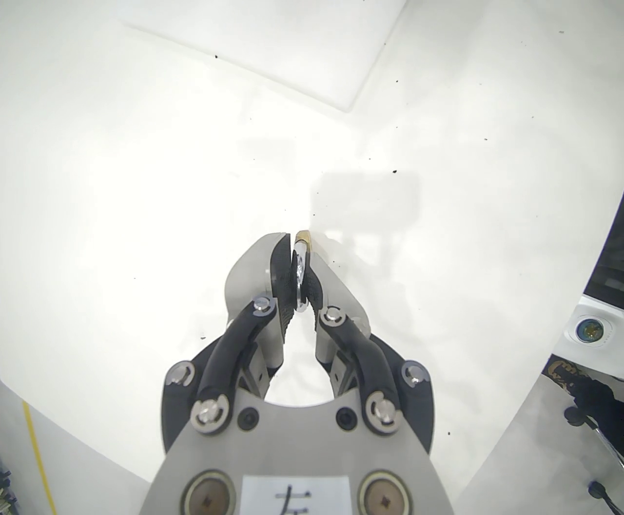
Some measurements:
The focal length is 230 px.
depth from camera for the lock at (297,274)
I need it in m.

0.115 metres

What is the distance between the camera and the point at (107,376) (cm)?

23.8 centimetres

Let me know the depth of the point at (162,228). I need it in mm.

192 millimetres

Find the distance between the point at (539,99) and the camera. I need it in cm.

13.1 centimetres

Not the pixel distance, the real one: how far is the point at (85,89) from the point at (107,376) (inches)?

11.0 inches

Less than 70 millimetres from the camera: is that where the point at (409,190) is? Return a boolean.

false

